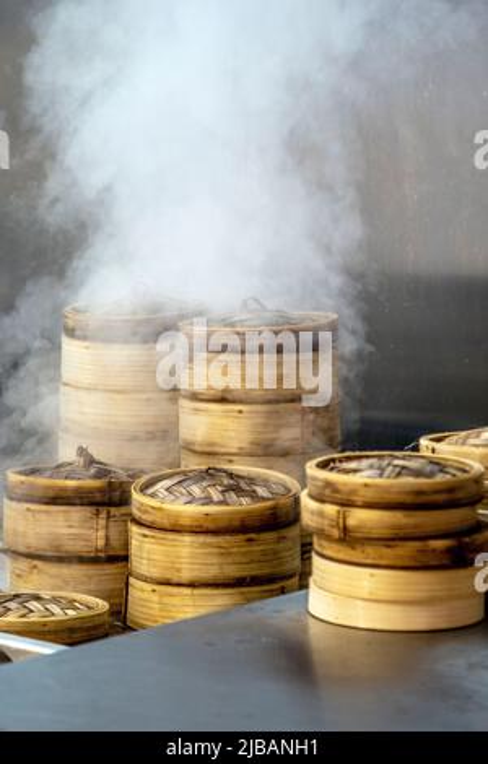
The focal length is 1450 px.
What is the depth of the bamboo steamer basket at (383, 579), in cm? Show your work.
Edges: (310, 577), (477, 592)
True span: about 38.4 cm
Span in pixels = sqrt((477 - 310)^2 + (592 - 577)^2) = 168 px
Depth = focal length * true span / span in pixels = 1450 * 38.4 / 168 = 331.4 cm
